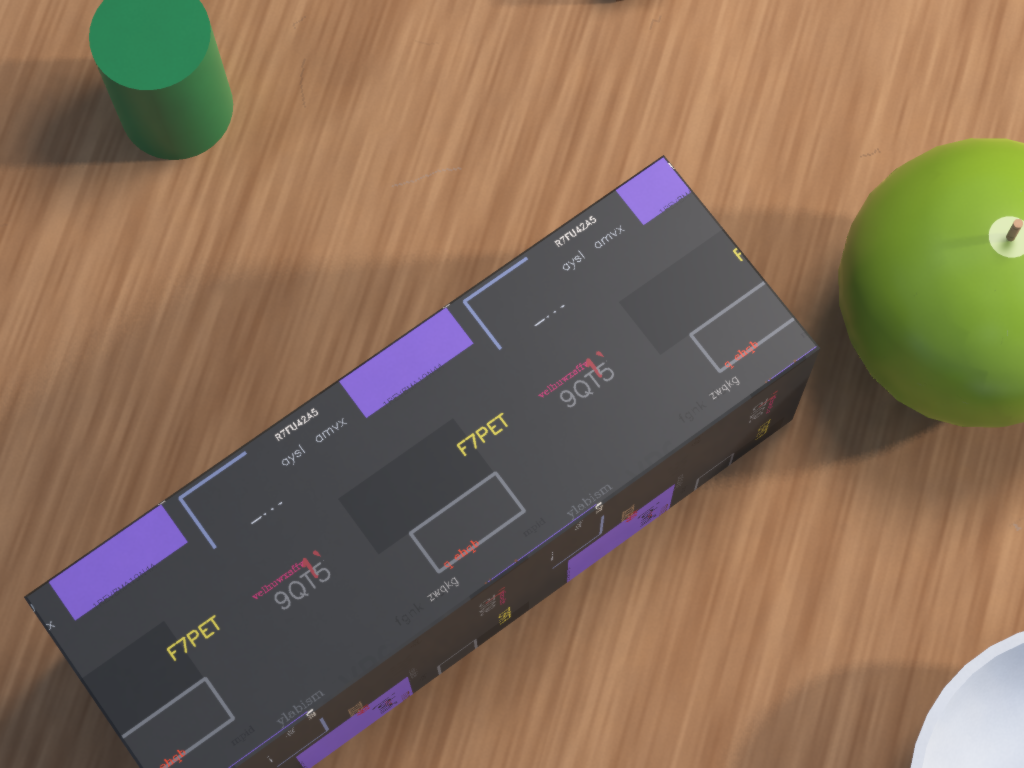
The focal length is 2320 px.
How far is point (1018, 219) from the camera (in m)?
0.607
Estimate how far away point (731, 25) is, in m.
0.717
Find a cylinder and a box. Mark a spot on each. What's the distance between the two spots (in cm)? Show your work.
Cylinder: pixel (163, 74), depth ~ 65.8 cm
Box: pixel (434, 490), depth ~ 60.3 cm
Gap in the image plane ~ 13.9 cm
Depth gap = 65.8 - 60.3 = 5.5 cm
Distance = sqrt(gap in the image plane**2 + depth gap**2) = sqrt(13.9**2 + 5.5**2) = 14.9 cm
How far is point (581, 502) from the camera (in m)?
0.601
